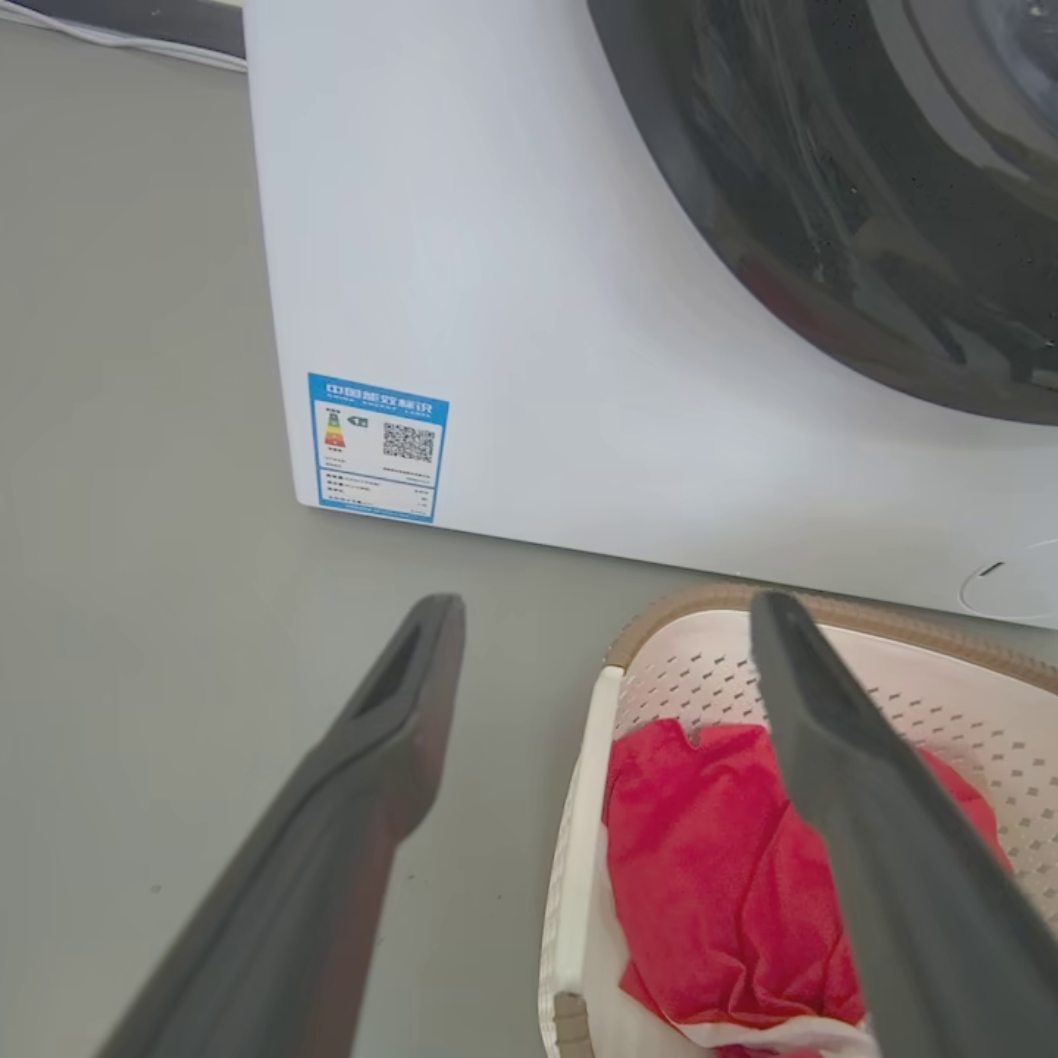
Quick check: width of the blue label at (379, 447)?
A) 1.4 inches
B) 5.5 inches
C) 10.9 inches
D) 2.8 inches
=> D
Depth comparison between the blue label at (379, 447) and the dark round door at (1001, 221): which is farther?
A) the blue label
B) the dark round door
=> A
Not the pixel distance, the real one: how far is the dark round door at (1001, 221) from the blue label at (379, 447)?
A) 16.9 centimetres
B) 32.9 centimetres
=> B
